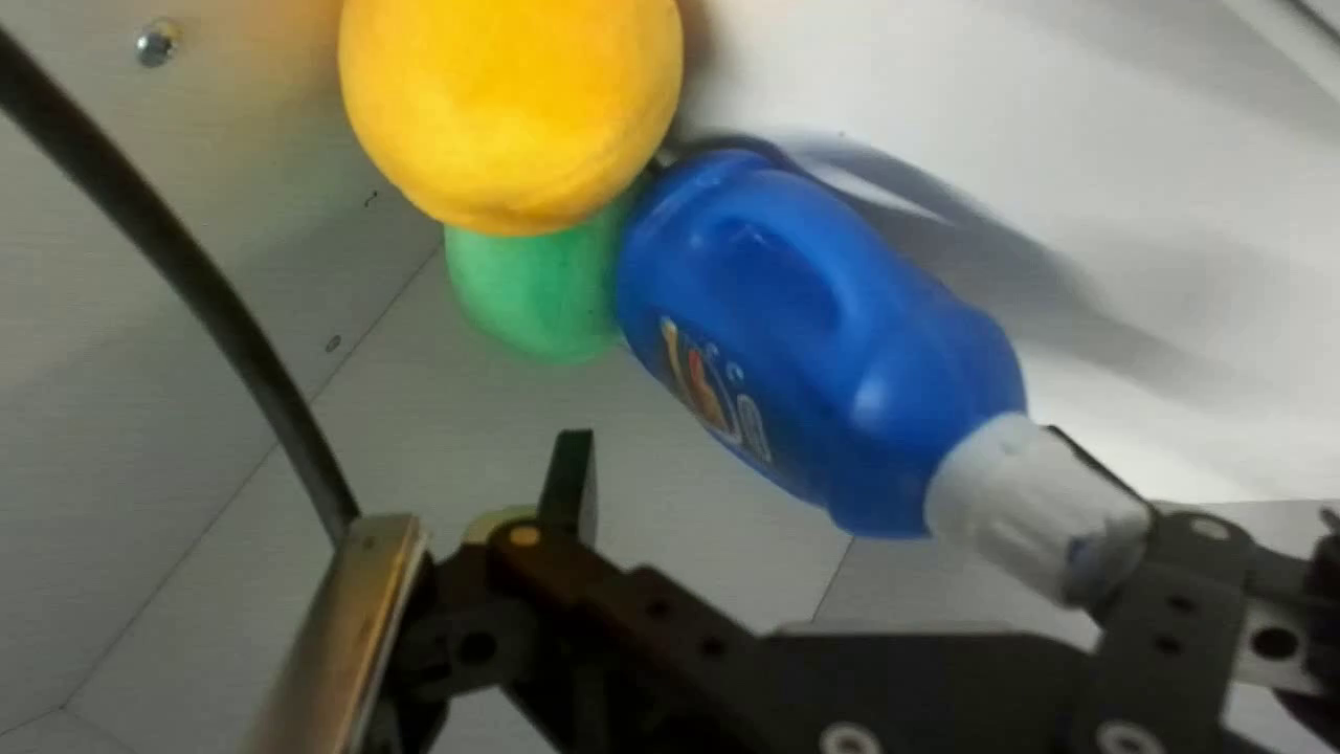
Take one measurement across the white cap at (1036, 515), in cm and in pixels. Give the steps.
True size ≈ 2.5 cm
Opposite edges: (1003, 568), (1075, 454)
Size in the image = √((1075 - 1003)² + (568 - 454)²) = 135 px
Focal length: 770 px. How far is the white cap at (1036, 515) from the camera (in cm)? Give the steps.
Depth = focal length · true size / size in the image = 770 · 2.5 / 135 = 14.3 cm
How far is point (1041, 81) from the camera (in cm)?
12.9
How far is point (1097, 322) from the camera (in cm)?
16.7
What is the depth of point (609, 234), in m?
0.19
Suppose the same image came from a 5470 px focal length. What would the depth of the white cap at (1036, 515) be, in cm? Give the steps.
Depth = focal length · true size / size in the image = 5470 · 2.5 / 135 = 101.3 cm
